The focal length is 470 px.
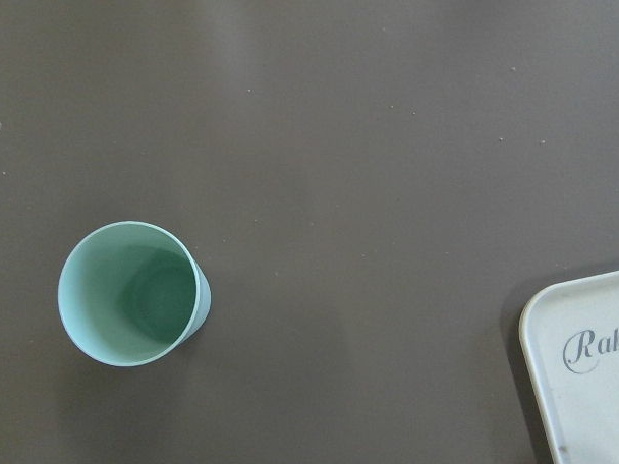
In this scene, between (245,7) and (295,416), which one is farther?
(245,7)

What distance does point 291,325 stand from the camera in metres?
0.33

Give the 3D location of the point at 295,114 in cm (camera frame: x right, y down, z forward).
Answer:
(-1.0, -8.9, 36.1)

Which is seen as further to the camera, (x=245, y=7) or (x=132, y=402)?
(x=245, y=7)

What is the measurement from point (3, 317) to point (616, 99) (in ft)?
1.58

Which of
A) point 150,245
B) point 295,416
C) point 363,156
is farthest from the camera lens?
point 363,156

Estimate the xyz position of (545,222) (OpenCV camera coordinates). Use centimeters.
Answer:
(17.2, -0.7, 34.7)

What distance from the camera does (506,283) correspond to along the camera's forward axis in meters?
0.34

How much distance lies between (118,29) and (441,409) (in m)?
0.37

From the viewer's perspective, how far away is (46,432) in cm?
31.4

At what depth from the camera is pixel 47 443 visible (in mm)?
313

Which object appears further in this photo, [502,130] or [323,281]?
[502,130]

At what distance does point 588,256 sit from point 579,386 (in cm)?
9.1

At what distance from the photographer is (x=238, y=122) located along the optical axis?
14.15 inches

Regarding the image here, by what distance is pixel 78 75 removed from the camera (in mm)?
365

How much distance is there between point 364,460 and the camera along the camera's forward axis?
314 millimetres

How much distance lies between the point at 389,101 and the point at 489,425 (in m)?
0.24

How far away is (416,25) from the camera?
377mm

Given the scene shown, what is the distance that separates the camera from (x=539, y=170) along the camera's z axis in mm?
355

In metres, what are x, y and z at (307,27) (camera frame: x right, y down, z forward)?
(-0.001, -0.161, 0.376)

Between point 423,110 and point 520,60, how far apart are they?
3.50 inches

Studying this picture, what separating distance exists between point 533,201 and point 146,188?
286 mm

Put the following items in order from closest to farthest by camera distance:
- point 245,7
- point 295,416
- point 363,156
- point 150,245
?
1. point 150,245
2. point 295,416
3. point 363,156
4. point 245,7
